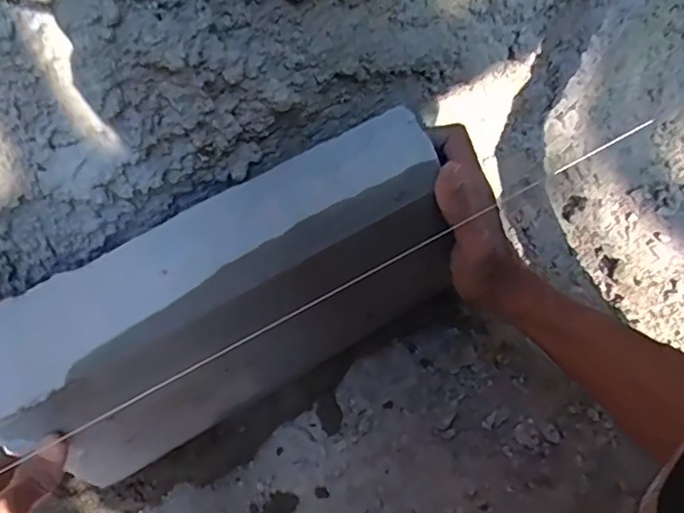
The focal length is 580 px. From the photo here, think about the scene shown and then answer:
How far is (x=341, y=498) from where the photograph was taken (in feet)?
1.77

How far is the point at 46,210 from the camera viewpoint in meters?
0.36

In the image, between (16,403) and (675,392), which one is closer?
(16,403)

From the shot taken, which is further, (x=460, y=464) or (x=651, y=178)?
(x=651, y=178)

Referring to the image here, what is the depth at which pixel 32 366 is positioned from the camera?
32.6cm

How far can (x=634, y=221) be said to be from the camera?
68.3cm

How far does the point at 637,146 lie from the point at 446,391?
383 millimetres

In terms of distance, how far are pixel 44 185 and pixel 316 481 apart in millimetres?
358

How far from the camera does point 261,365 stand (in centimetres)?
45.6

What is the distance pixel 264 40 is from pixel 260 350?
230 mm

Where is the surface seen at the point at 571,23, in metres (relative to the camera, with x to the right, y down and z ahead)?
(0.194, -0.197, 0.493)

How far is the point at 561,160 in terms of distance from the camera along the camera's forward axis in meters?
0.66

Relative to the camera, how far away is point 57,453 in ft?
1.15

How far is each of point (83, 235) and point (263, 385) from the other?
0.18 meters

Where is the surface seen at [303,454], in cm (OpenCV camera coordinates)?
(-3.6, 18.8, 55.3)

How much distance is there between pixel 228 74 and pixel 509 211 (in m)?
0.41

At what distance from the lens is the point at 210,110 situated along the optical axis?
0.34 m

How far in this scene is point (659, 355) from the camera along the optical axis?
15.66 inches

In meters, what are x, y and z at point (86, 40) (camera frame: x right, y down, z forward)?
(-0.125, -0.106, 0.280)

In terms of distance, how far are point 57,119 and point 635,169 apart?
25.25 inches

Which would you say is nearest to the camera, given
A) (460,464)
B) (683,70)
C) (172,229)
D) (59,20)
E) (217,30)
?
(59,20)

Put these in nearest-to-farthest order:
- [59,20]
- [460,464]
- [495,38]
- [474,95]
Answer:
[59,20] < [495,38] < [474,95] < [460,464]
